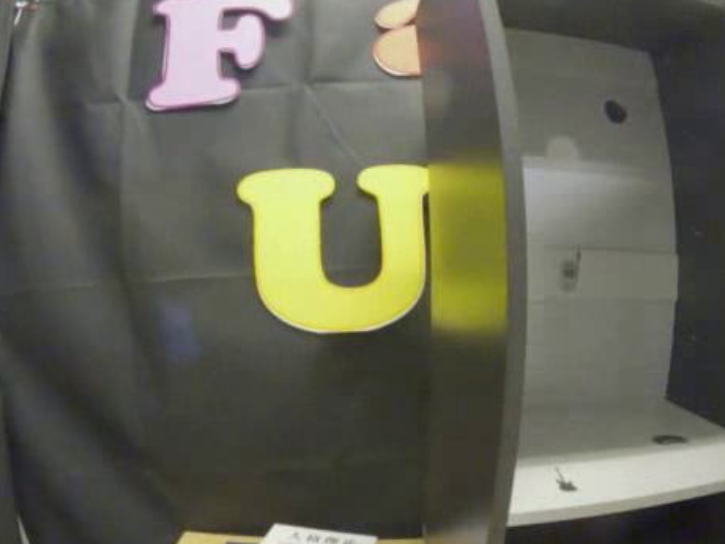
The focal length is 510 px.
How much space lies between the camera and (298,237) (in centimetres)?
81.5

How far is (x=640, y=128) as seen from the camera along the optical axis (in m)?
0.643

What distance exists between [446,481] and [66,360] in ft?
2.158

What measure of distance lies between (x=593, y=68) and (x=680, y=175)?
0.214 m

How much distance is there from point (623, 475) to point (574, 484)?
0.197 ft

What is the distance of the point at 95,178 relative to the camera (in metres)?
0.807

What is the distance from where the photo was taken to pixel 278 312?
0.806 metres

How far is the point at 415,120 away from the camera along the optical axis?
2.754ft

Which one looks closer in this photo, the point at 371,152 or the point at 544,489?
the point at 544,489

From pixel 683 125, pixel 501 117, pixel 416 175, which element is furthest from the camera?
pixel 416 175

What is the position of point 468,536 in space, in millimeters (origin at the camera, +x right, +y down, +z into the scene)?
(109, 282, 415)

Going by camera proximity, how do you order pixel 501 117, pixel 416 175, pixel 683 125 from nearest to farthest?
pixel 501 117
pixel 683 125
pixel 416 175

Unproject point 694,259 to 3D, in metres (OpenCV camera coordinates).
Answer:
(0.467, -0.037, 0.602)

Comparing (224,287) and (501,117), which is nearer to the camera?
(501,117)

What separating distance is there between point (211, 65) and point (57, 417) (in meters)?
0.777

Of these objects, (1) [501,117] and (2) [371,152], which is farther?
(2) [371,152]

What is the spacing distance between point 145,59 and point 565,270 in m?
0.837

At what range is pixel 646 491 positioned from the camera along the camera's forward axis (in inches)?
14.77

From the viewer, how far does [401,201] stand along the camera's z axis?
2.679ft

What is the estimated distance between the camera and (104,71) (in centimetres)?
80.0

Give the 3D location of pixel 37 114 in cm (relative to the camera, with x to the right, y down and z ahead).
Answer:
(-60.1, -36.8, 77.8)

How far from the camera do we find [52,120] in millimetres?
794

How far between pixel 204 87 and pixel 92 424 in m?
0.723
